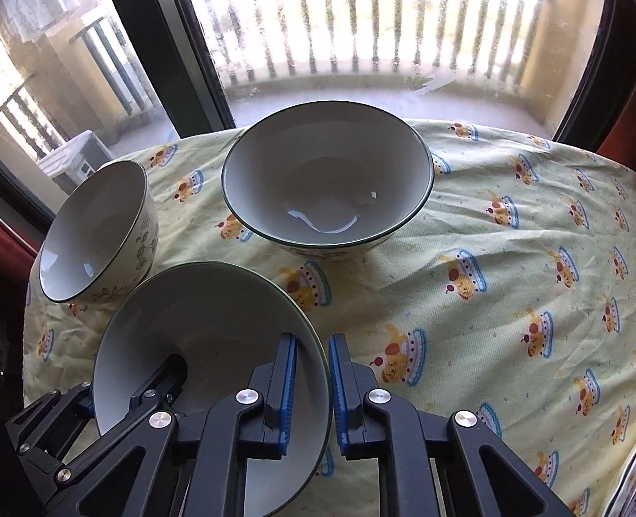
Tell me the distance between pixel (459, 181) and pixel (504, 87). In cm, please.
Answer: 215.2
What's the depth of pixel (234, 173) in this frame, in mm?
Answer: 165
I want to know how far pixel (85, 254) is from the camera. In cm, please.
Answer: 18.6
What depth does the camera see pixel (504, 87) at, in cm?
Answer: 146.0
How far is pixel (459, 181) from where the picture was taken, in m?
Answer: 0.228
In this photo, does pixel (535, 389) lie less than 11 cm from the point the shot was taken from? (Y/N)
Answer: N
